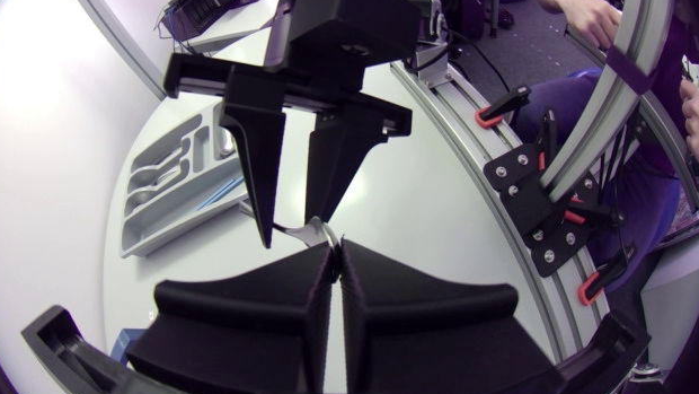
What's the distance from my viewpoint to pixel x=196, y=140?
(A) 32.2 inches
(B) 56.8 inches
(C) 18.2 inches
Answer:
C
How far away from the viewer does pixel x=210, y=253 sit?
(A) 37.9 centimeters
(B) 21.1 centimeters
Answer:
A
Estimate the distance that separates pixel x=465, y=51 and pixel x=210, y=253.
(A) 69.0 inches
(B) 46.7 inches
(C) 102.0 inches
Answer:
A
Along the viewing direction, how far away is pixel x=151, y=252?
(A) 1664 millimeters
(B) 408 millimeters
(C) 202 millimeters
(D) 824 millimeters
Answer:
B
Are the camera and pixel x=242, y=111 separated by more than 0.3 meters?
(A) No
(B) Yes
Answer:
A
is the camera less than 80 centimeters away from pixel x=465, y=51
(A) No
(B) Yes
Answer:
A
